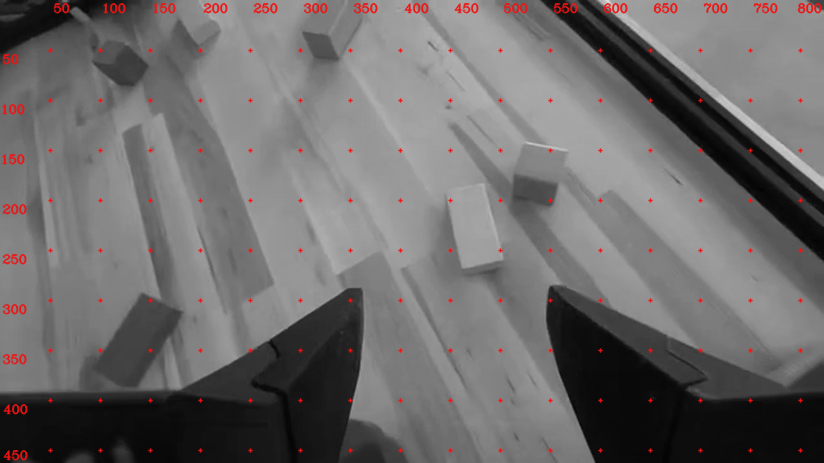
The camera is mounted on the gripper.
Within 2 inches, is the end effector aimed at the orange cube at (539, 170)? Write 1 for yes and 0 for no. 0
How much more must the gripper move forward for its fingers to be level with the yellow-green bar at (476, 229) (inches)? Along where the gripper points, the separation between its tips and the yellow-green bar at (476, 229) is 7.0 inches.
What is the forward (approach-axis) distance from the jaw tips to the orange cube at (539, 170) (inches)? Counting only the direction the gripper points, the orange cube at (539, 170) is ahead of the jaw tips by 7.3 inches.
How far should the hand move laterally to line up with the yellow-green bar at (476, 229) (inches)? The side-to-side move that centers the gripper on the yellow-green bar at (476, 229) is 1.1 inches to the right.
